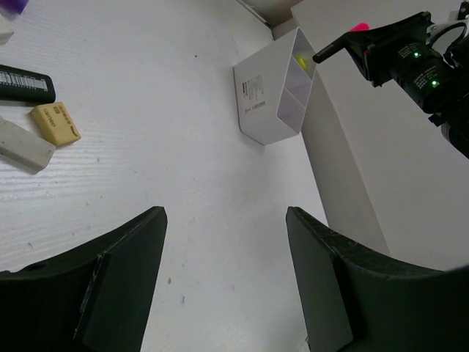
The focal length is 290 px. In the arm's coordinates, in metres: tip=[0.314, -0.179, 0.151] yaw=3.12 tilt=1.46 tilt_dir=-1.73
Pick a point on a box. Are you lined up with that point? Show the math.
Box: pixel (267, 99)
Spot straight below the gripper: (82, 254)
Offset right in the picture: about 0.202 m
Offset up in the picture: about 0.285 m
Picture right, in the arm's axes = (cos(yaw), sin(yaw)) = (cos(3.12), sin(3.12)) = (-1.000, 0.022)
Picture up, in the arm's axes = (-sin(yaw), cos(yaw)) = (-0.022, -1.000)
Move = offset right * picture right + offset up * picture up = 0.202 * (-1.000, 0.022) + 0.285 * (-0.022, -1.000) = (-0.208, -0.281) m
New position = tip + move = (0.314, -0.179) + (-0.208, -0.281) = (0.106, -0.460) m
Distance to move = sqrt((-0.208)^2 + (-0.281)^2) = 0.350 m
Lined up (within 0.02 m)? 0.350 >= 0.02, so no
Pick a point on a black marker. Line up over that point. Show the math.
Black marker: pixel (26, 82)
Spot straight below the gripper: (82, 254)
Offset right in the picture: about -0.081 m
Offset up in the picture: about 0.108 m
Picture right, in the arm's axes = (cos(yaw), sin(yaw)) = (cos(3.12), sin(3.12)) = (-1.000, 0.022)
Picture up, in the arm's axes = (-sin(yaw), cos(yaw)) = (-0.022, -1.000)
Move = offset right * picture right + offset up * picture up = -0.081 * (-1.000, 0.022) + 0.108 * (-0.022, -1.000) = (0.079, -0.110) m
New position = tip + move = (0.314, -0.179) + (0.079, -0.110) = (0.393, -0.289) m
Distance to move = sqrt(0.079^2 + (-0.110)^2) = 0.135 m
Lined up already (within 0.02 m)? 0.135 >= 0.02, so no
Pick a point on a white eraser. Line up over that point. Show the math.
White eraser: pixel (23, 145)
Spot straight below the gripper: (82, 254)
Offset right in the picture: about -0.066 m
Offset up in the picture: about 0.061 m
Picture right, in the arm's axes = (cos(yaw), sin(yaw)) = (cos(3.12), sin(3.12)) = (-1.000, 0.022)
Picture up, in the arm's axes = (-sin(yaw), cos(yaw)) = (-0.022, -1.000)
Move = offset right * picture right + offset up * picture up = -0.066 * (-1.000, 0.022) + 0.061 * (-0.022, -1.000) = (0.065, -0.062) m
New position = tip + move = (0.314, -0.179) + (0.065, -0.062) = (0.379, -0.241) m
Distance to move = sqrt(0.065^2 + (-0.062)^2) = 0.090 m
Lined up already (within 0.02 m)? 0.090 >= 0.02, so no
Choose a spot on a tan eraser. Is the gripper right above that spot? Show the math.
Tan eraser: pixel (56, 123)
Spot straight below the gripper: (82, 254)
Offset right in the picture: about -0.053 m
Offset up in the picture: about 0.089 m
Picture right, in the arm's axes = (cos(yaw), sin(yaw)) = (cos(3.12), sin(3.12)) = (-1.000, 0.022)
Picture up, in the arm's axes = (-sin(yaw), cos(yaw)) = (-0.022, -1.000)
Move = offset right * picture right + offset up * picture up = -0.053 * (-1.000, 0.022) + 0.089 * (-0.022, -1.000) = (0.051, -0.090) m
New position = tip + move = (0.314, -0.179) + (0.051, -0.090) = (0.365, -0.269) m
Distance to move = sqrt(0.051^2 + (-0.090)^2) = 0.103 m
Lined up (within 0.02 m)? 0.103 >= 0.02, so no
